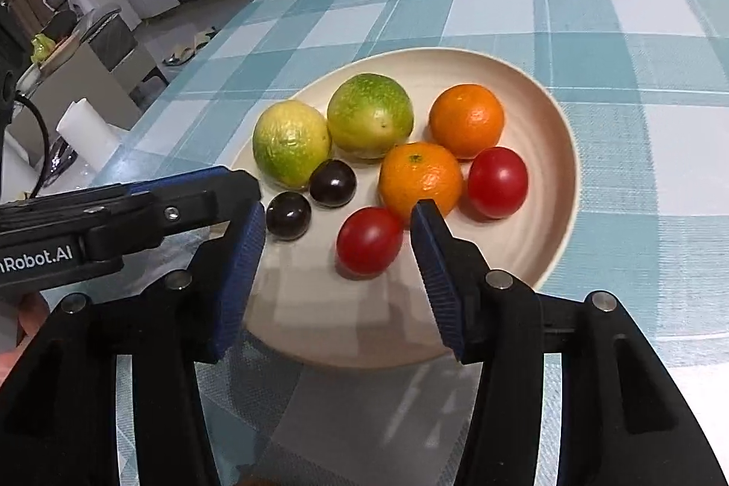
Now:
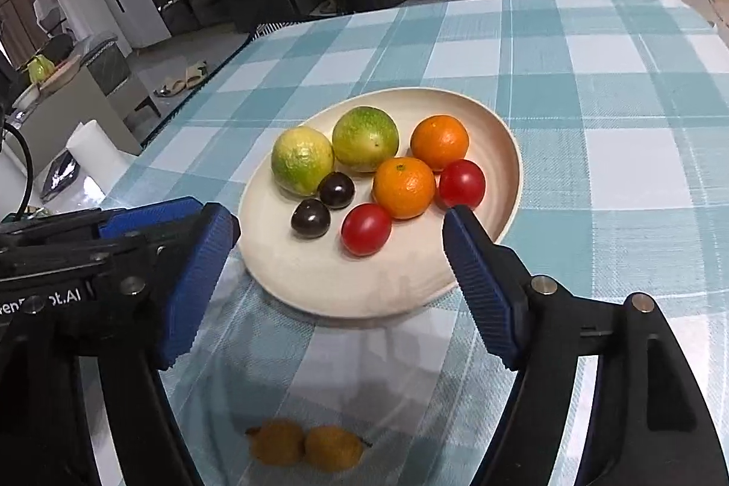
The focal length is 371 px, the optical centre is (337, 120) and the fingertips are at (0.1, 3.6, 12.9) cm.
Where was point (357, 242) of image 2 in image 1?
[356, 257]
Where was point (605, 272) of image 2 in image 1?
[673, 301]
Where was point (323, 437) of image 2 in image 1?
out of view
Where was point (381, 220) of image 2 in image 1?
[389, 231]
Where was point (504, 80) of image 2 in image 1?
[541, 39]
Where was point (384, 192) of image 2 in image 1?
[393, 191]
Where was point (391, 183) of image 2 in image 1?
[403, 180]
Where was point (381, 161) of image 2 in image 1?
[390, 148]
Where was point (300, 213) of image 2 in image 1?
[276, 208]
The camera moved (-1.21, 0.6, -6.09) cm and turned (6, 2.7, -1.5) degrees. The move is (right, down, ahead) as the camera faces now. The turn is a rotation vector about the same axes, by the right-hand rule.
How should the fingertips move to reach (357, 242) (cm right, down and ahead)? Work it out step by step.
Same point in image 1: (356, 257)
Lens distortion: small
Without the rotation = (356, 257) rotated by (-6, -2.7, 1.5) degrees = (335, 303)
Parallax in y = 303 - 242 = 61 px
Pixels from centre = 303 - 120 = 183 px
Depth = (focal length × move down - pixels from centre × move ahead) / parallax = (371 × 0.6 - 183 × (-6.09)) / 61 = (222.6 - (-1114.47)) / 61 = 1337.07 / 61 = 21.9 cm
Right of the camera ≈ 1.2 cm
Down from the camera ≈ 7.4 cm
Offset = (right, down, depth) - fingertips = (1.2, 7.4, 21.9) - (0.1, 3.6, 12.9) = (1.1, 3.8, 9.0) cm
Is that point where the fingertips would close? no
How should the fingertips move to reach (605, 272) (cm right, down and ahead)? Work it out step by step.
Same point in image 1: (673, 301)
Lens distortion: too large to triangulate
Depth by eye ≈ 15.0 cm
Right of the camera ≈ 14.6 cm
Down from the camera ≈ 8.3 cm
Offset = (right, down, depth) - fingertips = (14.6, 8.3, 15.0) - (0.1, 3.6, 12.9) = (14.5, 4.7, 2.1) cm
Is that point where the fingertips would close? no
